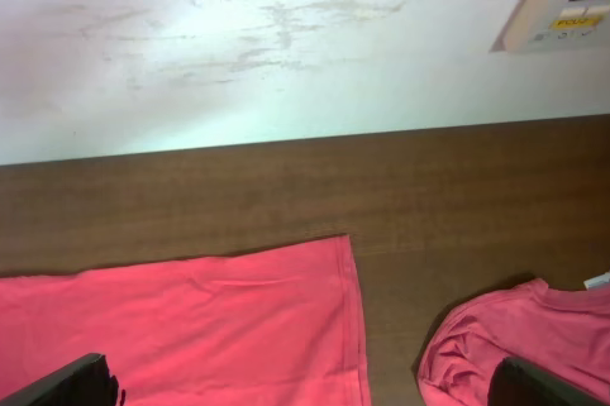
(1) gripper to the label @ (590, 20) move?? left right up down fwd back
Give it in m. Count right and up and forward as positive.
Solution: (0.231, 0.086, 0.296)
